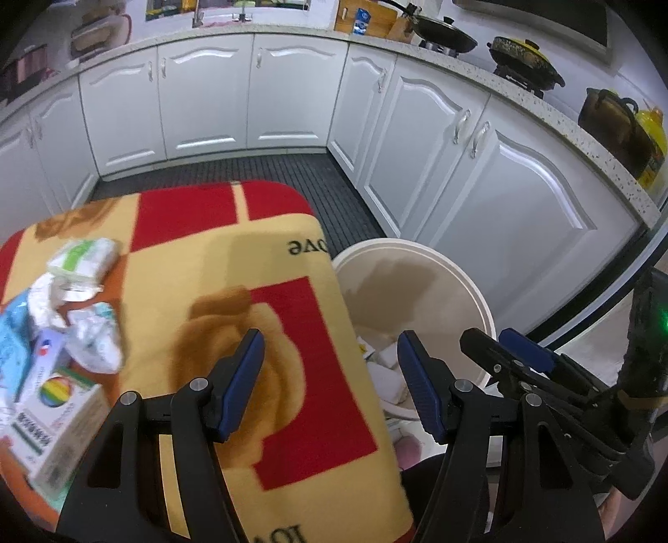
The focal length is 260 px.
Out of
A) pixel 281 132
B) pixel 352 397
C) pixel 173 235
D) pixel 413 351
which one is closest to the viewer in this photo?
pixel 413 351

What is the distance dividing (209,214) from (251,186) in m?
0.071

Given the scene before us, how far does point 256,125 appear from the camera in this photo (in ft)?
3.792

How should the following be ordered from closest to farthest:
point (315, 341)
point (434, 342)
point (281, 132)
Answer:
1. point (315, 341)
2. point (434, 342)
3. point (281, 132)

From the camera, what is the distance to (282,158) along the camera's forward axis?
1.326 meters

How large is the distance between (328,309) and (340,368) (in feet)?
0.173

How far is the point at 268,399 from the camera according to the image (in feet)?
0.531

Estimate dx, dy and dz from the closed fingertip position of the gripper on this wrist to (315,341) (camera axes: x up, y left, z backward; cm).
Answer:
(-1.9, 1.1, -6.7)

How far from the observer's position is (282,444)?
0.144 metres

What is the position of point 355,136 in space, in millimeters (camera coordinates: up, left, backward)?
(632, -115, -1068)

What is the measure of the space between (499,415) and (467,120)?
0.691 m

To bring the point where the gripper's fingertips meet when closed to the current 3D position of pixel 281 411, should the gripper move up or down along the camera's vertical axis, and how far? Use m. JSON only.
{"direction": "down", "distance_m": 0.061}

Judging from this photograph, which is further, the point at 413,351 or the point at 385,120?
the point at 385,120

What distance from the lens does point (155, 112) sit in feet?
2.815

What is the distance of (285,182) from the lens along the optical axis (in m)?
1.192

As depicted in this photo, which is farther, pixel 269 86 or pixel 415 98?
pixel 269 86

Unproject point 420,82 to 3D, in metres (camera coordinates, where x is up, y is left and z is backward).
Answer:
(0.602, -0.282, -0.609)

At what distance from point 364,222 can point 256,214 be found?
34.04 inches

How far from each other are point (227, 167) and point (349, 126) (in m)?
0.658

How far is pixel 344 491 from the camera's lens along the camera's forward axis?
0.128 m

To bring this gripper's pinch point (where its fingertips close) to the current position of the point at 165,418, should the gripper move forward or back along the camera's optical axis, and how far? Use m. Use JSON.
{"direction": "back", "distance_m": 0.071}

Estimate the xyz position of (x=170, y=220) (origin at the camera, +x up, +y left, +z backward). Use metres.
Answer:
(0.059, 0.179, -0.244)

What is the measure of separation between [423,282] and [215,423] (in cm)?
41.1

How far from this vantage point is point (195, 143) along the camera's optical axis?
109.5 centimetres

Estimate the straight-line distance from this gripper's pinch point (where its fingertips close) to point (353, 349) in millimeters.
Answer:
79

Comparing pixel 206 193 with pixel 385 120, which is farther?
pixel 385 120

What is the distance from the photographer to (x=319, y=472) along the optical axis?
13.5 cm
